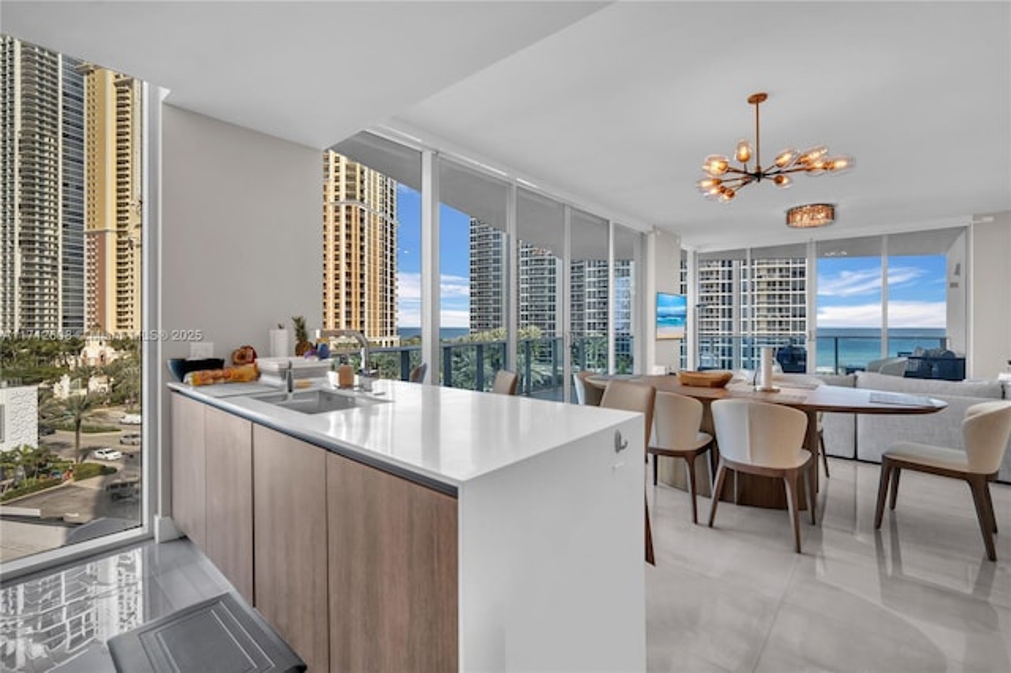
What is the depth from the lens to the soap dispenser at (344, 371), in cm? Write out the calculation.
Edges: (345, 357), (346, 388)
Real size across the line of sight ≈ 15.1 cm
Apparent size = √((346 − 345)² + (388 − 357)²) = 31 px
Focal length ≈ 470 px
Depth = focal length × real size / apparent size = 470 × 15.1 / 31 = 228.9 cm
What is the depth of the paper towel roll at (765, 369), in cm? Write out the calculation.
Edges: (765, 345), (766, 391)
Real size across the line of sight ≈ 32.7 cm
Apparent size = √((766 − 765)² + (391 − 345)²) = 46 px
Depth = focal length × real size / apparent size = 470 × 32.7 / 46 = 334.1 cm
